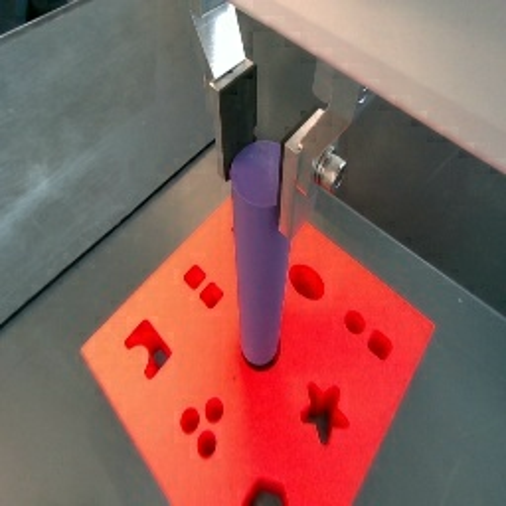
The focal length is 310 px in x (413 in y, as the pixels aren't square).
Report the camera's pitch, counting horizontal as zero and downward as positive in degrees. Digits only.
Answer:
52
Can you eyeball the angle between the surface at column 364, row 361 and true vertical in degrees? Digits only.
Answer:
89
